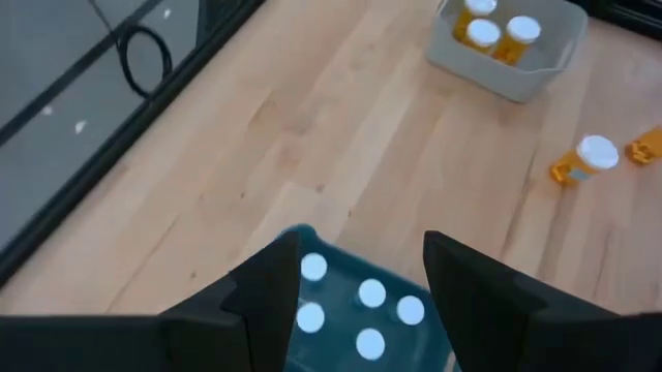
Reading the photo as a north-up map, which of the round white cap at (x=370, y=345) or the bottle at (x=590, y=159) would you reach first when walking in from its southern edge?
(a) the bottle
(b) the round white cap

b

Starting from the centre of the picture, which direction leads away from the bottle at (x=590, y=159), left or right?
(a) right
(b) left

b

Suppose a calibration error shifted a marker from the bottle at (x=590, y=159) to the round white cap at (x=370, y=345). In which direction is the shift, right or left?
(a) right
(b) left

b

Which of the round white cap at (x=370, y=345) or the bottle at (x=590, y=159) survives longer if the picture is cropped downward from its top?
(a) the round white cap
(b) the bottle

a

